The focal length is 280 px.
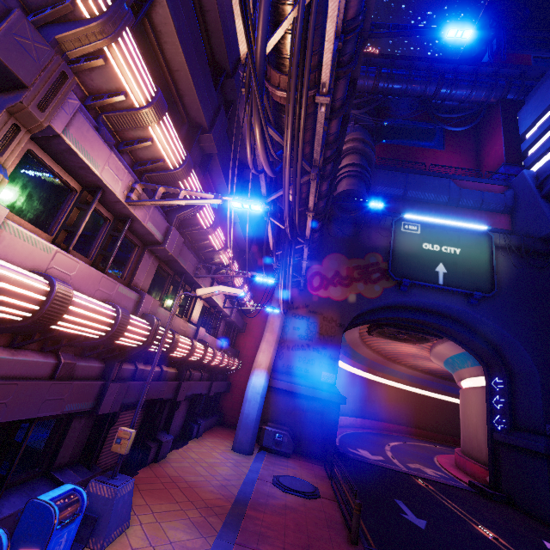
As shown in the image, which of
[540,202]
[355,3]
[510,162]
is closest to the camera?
[355,3]

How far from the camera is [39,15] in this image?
13.9 feet

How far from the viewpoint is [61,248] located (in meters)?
5.45

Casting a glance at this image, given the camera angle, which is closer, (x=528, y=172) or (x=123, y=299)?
(x=123, y=299)

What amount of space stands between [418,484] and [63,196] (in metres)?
23.8

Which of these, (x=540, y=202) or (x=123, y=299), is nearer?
(x=123, y=299)

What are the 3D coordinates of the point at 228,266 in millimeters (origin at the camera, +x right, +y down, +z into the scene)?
(-2355, -411, 13828)

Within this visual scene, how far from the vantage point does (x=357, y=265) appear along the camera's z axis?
72.9 feet

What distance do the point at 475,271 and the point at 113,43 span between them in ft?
80.1

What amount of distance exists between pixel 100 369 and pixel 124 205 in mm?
4312

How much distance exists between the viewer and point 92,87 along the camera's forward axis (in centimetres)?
544

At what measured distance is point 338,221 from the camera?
78.0 feet

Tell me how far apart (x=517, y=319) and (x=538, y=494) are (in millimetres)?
10743

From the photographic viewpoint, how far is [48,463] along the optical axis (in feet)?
21.1

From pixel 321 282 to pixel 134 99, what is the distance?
1795 centimetres

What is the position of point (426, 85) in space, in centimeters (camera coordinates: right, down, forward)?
(1986, -2481, 3600)

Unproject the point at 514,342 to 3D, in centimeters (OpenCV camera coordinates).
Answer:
(1720, 485, 1977)

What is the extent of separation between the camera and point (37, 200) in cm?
524

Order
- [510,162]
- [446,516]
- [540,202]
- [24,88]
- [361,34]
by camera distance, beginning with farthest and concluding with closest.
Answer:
[510,162] → [540,202] → [446,516] → [361,34] → [24,88]

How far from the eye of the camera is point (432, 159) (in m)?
38.6

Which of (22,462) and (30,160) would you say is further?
(22,462)

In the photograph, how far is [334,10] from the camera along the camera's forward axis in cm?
528

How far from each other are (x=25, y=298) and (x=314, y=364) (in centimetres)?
1790
